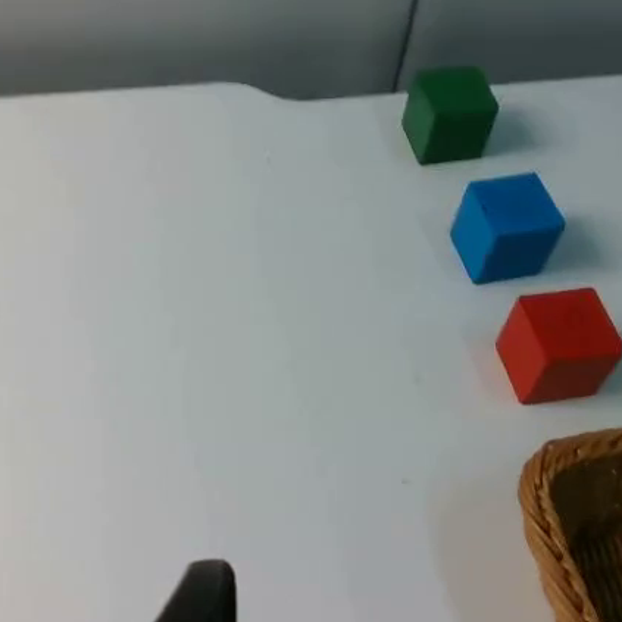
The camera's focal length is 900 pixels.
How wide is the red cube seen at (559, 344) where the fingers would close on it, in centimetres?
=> Close to 7.3 cm.
